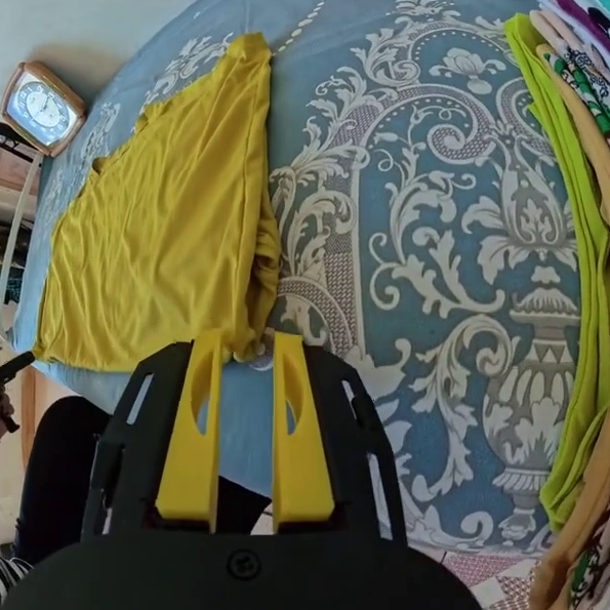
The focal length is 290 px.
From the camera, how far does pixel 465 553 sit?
0.127 meters

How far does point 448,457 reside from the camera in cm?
14.5

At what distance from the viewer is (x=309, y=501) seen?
5.8 cm

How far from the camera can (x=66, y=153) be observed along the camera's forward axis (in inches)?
31.79

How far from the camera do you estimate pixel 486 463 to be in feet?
0.441

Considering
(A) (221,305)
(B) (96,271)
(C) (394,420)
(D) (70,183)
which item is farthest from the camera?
(D) (70,183)

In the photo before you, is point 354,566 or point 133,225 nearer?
point 354,566

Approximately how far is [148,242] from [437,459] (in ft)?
1.215

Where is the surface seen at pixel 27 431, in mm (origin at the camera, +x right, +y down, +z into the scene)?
(-3077, 1350, 1994)

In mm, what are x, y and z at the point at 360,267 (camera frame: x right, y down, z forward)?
(39, -26, 200)

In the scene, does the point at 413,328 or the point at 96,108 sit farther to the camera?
the point at 96,108

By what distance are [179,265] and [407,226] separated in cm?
19.6

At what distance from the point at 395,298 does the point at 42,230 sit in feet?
3.953

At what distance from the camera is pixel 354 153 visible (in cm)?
22.4

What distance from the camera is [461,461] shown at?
141 millimetres

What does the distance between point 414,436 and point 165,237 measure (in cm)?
27.6

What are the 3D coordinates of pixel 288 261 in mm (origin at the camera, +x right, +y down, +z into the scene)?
(-13, -34, 230)

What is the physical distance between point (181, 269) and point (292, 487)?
23.4cm

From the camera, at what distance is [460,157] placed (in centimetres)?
18.4

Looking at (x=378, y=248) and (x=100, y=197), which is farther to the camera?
(x=100, y=197)

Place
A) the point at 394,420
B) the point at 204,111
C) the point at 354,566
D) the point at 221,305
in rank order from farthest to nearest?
the point at 204,111 > the point at 221,305 > the point at 394,420 > the point at 354,566

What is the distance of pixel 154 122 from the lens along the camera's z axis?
15.71 inches

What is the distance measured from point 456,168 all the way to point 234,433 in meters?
0.267
